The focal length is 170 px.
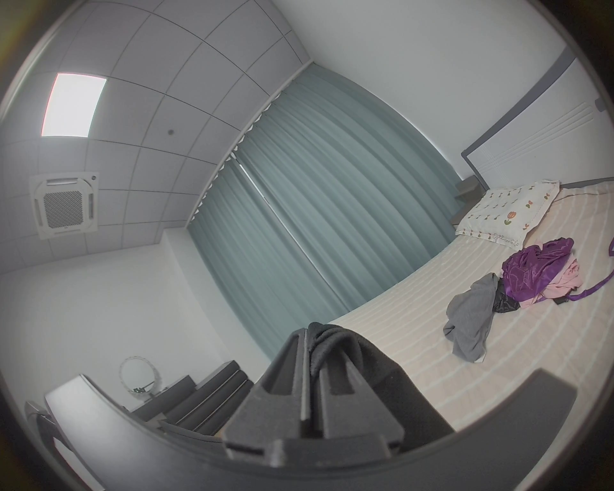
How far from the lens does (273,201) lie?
1876mm

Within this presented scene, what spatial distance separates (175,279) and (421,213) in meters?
3.41

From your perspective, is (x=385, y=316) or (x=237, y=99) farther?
(x=237, y=99)

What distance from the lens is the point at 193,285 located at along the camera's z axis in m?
2.18

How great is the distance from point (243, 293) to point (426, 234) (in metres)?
2.37

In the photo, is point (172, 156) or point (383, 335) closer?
point (383, 335)

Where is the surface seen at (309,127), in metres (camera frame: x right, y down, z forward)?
(0.028, -1.318, 1.594)

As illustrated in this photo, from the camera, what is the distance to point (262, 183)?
191.1 centimetres

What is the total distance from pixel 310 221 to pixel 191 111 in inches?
70.54

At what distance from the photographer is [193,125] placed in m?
1.37

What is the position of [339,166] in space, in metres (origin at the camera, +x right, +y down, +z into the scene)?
(0.328, -0.796, 1.537)

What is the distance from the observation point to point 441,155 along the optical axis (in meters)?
1.15

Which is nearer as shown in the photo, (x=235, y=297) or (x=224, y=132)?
(x=224, y=132)

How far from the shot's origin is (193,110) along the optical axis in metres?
1.23

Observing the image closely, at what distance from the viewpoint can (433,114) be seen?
84.7 centimetres

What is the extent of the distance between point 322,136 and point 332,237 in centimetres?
107.7

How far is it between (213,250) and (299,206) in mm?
1621

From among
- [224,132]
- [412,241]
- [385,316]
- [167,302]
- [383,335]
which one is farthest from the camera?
[167,302]

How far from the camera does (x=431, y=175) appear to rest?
1.22 meters

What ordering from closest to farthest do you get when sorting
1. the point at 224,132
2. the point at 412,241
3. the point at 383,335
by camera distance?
the point at 383,335 → the point at 412,241 → the point at 224,132

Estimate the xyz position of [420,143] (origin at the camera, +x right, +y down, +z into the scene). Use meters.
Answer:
(1.069, -0.960, 1.206)

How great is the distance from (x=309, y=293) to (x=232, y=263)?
1217mm

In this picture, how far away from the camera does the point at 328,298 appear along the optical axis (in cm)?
175.7
